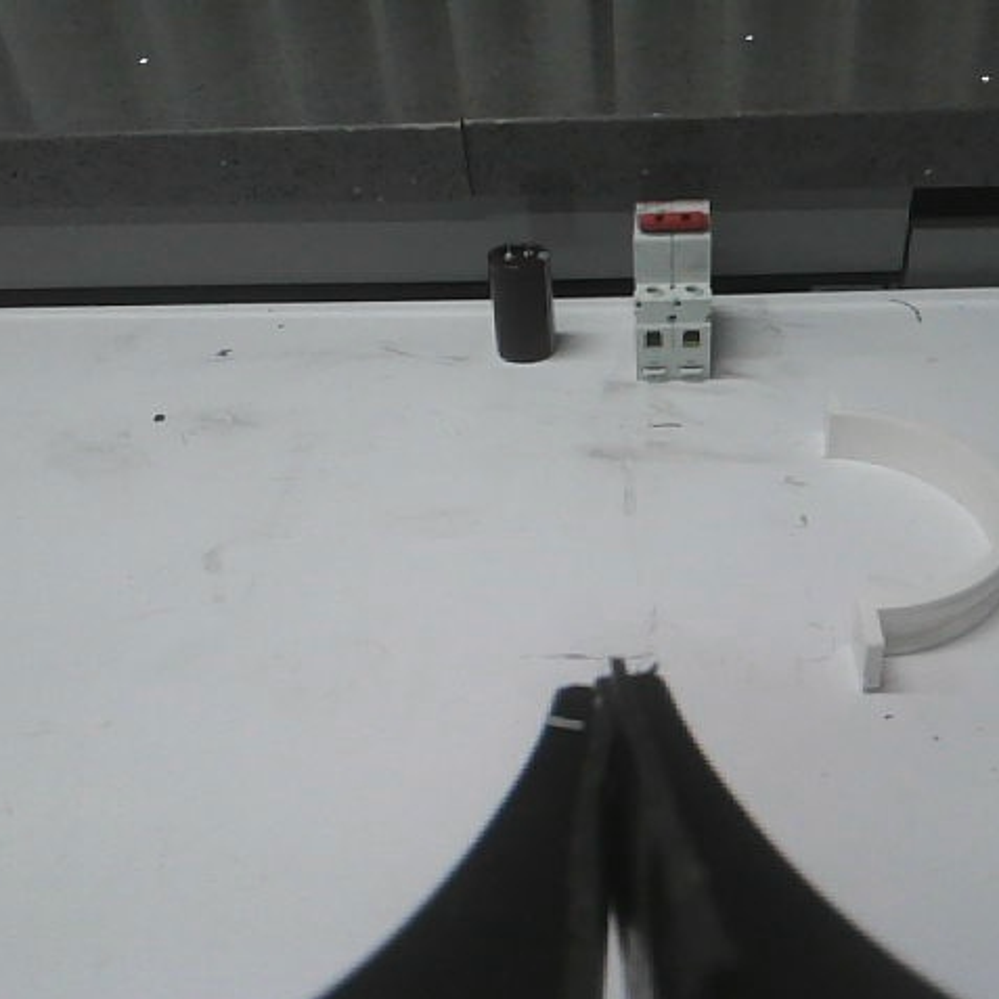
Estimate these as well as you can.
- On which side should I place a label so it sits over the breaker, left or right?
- right
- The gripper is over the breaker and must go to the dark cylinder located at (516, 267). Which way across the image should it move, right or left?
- left
